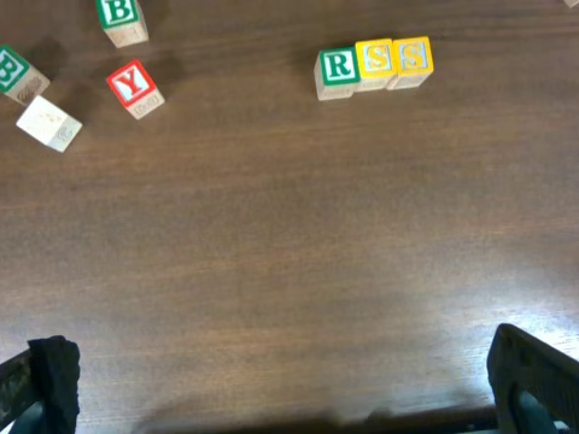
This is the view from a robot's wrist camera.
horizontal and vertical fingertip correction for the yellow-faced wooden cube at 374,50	82 mm right, then 55 mm up
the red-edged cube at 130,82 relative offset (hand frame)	112 mm left, then 32 mm up, then 252 mm forward
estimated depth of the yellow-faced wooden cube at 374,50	315 mm
